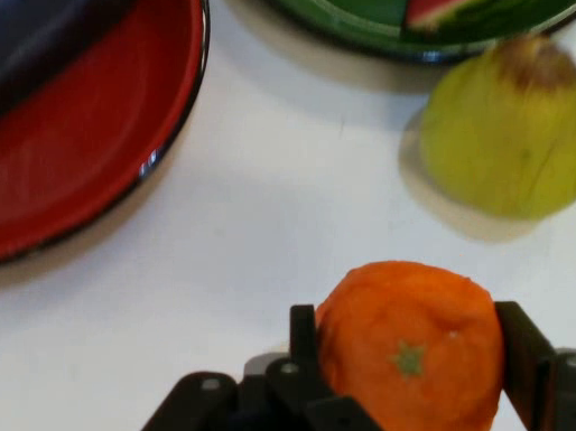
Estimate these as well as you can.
Input: Where along the depth axis is the spot at 11,193, counting from the camera?
Output: around 32.9 centimeters
Input: Give an estimate of the distance between the spot at 11,193 and the spot at 49,400.
Output: around 10.1 centimeters
Input: Which one is deeper in the image, the spot at 47,240 or the spot at 114,101?
Output: the spot at 114,101
Input: How far back from the lens is the spot at 182,67?
Output: around 32.2 centimeters
Input: Say the depth of the spot at 454,194.
Output: around 31.2 centimeters
Input: distance camera the spot at 49,400
Output: around 30.3 centimeters
Input: What's the camera's distance to the spot at 34,148?
Output: around 33.7 centimeters
Input: How far do you reckon the spot at 47,240 is from the spot at 34,148?
Output: around 6.7 centimeters
